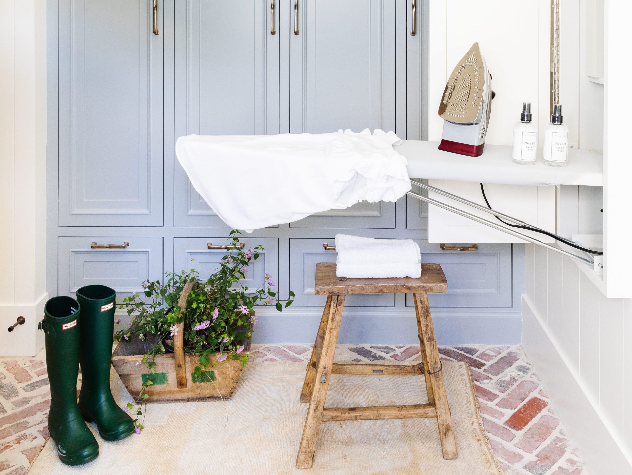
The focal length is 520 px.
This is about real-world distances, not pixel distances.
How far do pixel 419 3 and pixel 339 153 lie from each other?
1.31 meters

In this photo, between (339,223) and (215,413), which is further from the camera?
(339,223)

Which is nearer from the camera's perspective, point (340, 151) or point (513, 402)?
point (340, 151)

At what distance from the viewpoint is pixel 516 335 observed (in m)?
2.62

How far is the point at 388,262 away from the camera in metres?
1.73

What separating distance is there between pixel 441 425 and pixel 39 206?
2.06 m

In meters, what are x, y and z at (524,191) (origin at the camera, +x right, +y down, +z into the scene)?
(0.78, -0.17, 1.96)

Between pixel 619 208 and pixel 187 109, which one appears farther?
pixel 187 109

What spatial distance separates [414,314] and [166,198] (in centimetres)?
136

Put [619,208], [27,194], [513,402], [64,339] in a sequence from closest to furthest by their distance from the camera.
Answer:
1. [619,208]
2. [64,339]
3. [513,402]
4. [27,194]

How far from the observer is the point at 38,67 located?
8.00 ft

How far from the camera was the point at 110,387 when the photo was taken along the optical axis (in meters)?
2.23

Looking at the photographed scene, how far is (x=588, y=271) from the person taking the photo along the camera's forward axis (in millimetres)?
1536

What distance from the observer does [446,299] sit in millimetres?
2635

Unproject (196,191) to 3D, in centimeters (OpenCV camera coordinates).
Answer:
(-59, -23, 260)

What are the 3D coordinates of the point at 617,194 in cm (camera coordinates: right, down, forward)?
(78, -11, 135)

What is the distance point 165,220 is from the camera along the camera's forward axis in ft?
8.54

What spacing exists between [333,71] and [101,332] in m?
1.54

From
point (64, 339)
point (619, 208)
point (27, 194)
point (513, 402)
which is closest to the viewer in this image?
point (619, 208)

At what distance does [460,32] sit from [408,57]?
0.57m

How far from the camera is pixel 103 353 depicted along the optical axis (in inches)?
73.2

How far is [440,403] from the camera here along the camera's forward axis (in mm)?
1709

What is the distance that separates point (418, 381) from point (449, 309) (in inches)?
20.4
